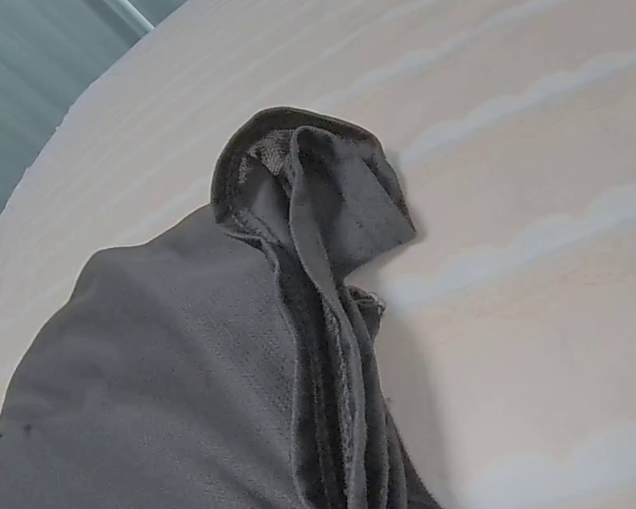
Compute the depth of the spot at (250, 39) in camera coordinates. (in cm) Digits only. 46.4
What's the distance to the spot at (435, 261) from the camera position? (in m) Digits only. 0.150
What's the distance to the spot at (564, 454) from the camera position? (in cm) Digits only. 8.9
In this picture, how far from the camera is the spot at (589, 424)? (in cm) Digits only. 9.0
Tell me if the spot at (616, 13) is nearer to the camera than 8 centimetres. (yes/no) No.
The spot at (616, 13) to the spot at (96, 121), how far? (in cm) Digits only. 88.3
